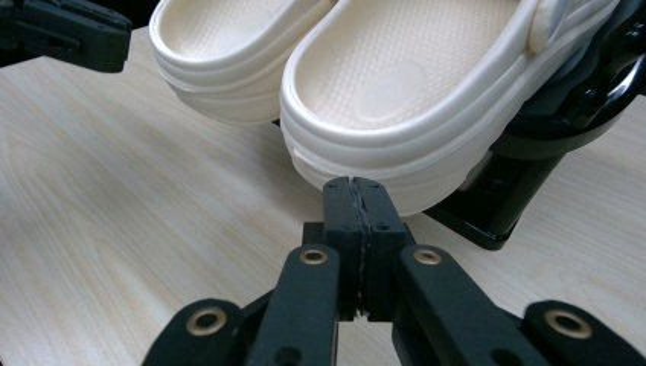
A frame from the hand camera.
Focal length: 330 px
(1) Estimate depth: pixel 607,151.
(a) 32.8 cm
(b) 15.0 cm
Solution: (a)
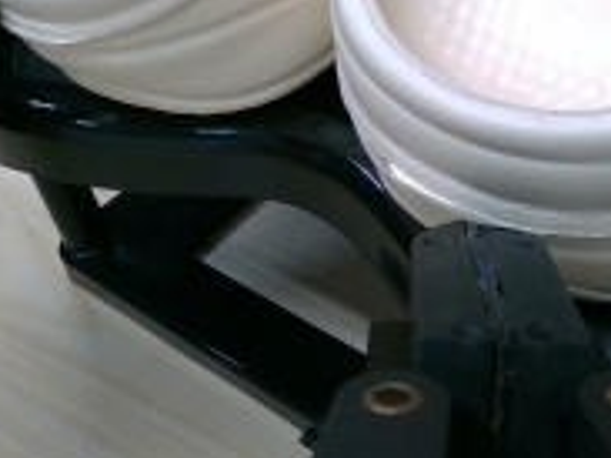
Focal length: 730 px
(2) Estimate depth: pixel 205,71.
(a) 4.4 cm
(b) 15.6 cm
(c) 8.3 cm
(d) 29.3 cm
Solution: (b)
